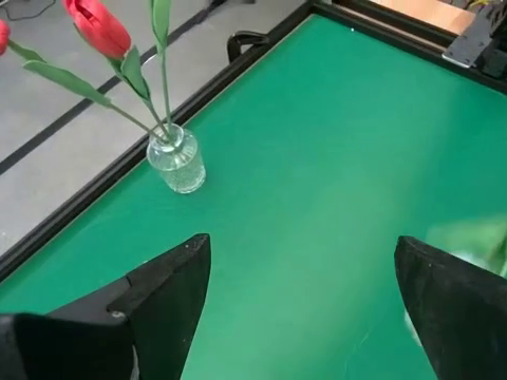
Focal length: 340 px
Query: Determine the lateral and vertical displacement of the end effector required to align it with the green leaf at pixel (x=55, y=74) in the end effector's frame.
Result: 19.6 cm left / 5.2 cm up
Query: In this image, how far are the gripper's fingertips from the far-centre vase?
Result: about 37.3 cm
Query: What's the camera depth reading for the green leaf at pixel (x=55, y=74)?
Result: about 30.3 cm
